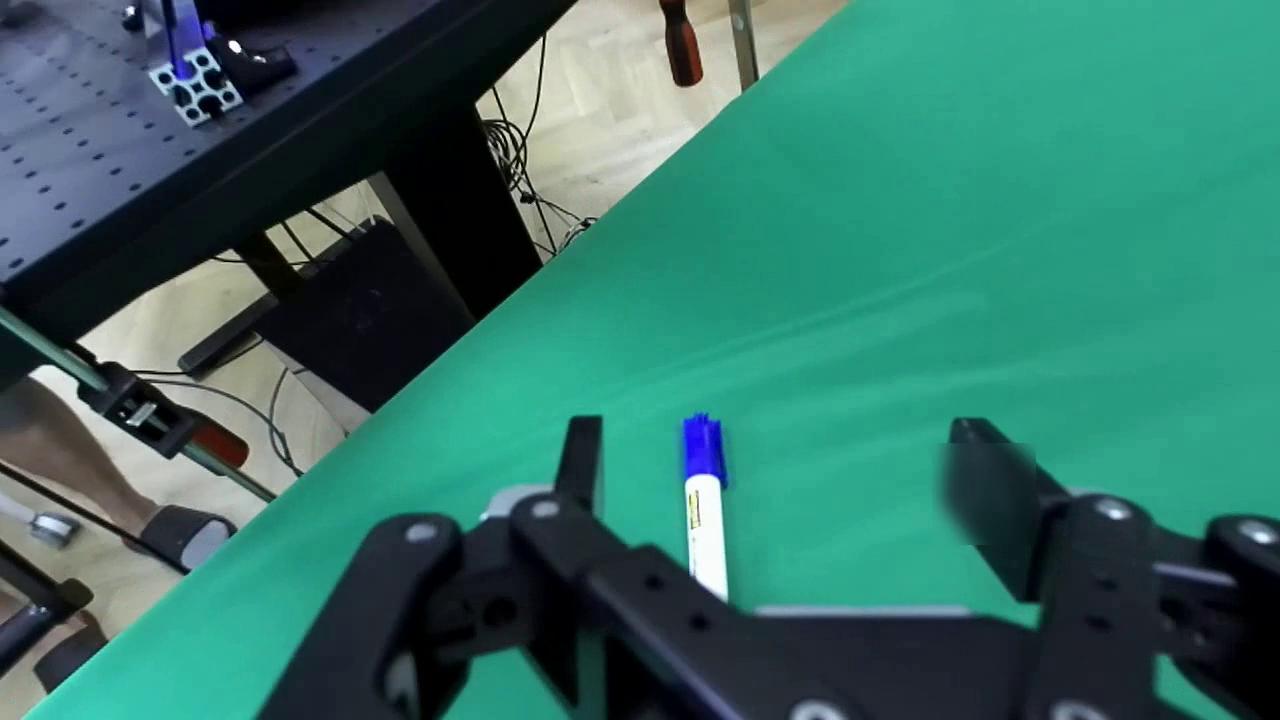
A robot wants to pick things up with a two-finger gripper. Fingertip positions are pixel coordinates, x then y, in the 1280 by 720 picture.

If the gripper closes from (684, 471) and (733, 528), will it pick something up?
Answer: No

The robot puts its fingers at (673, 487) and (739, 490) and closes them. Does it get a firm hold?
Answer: Yes

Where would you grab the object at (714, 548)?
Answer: [[666, 502], [750, 495]]

